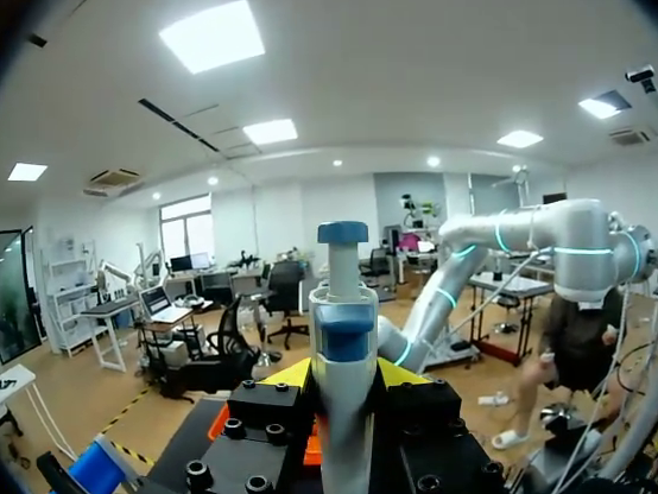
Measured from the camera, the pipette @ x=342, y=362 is 0.08 m away.
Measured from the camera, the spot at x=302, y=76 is 1.83 m away.
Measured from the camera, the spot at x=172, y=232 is 5.42 m away.
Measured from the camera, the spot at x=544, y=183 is 4.64 m away.
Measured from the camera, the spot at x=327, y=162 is 4.30 m away.
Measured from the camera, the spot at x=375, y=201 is 5.32 m away.
